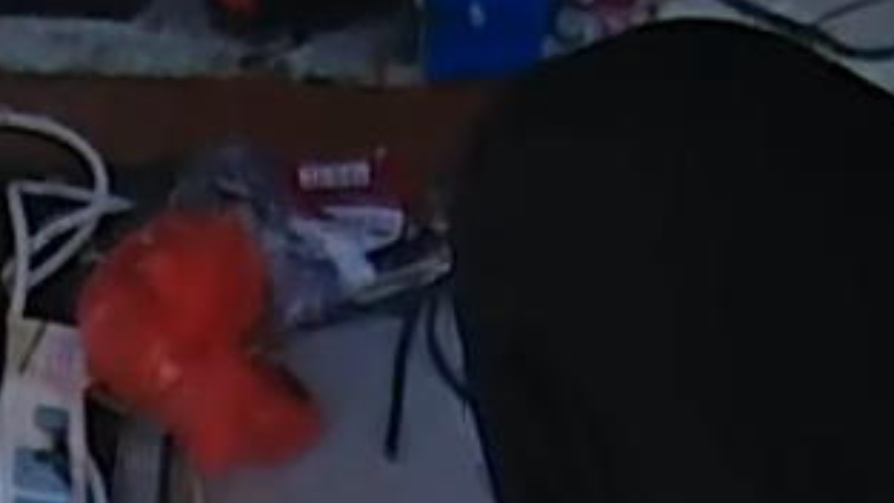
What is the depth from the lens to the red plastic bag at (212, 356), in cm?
86.5
